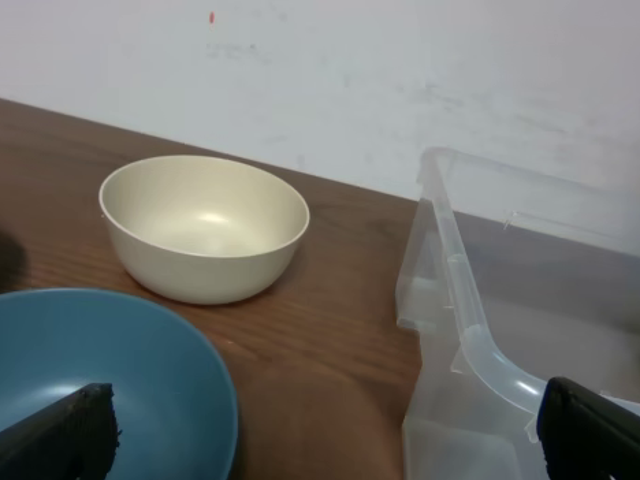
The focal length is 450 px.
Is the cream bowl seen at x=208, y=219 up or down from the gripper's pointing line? Go down.
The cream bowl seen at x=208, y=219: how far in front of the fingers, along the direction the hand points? 33.5 cm forward.
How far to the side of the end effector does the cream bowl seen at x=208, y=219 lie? 10.9 cm left, roughly.
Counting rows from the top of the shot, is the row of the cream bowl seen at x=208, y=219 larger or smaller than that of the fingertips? The row number is smaller for the cream bowl seen at x=208, y=219.
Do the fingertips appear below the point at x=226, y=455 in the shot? No.
